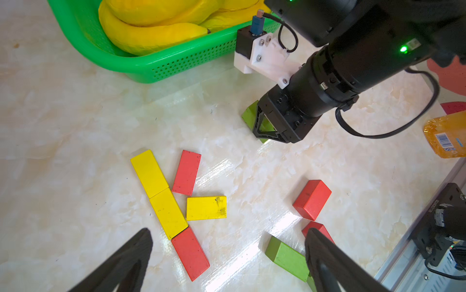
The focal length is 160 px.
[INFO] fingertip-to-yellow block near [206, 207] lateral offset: Left by 35 millimeters.
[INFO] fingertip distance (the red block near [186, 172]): 166 millimeters.
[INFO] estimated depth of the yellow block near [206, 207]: 244 millimeters.
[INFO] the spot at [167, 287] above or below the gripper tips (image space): Below.
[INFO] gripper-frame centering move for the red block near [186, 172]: Left by 66 millimeters; down by 61 millimeters.
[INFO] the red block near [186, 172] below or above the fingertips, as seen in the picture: Above.
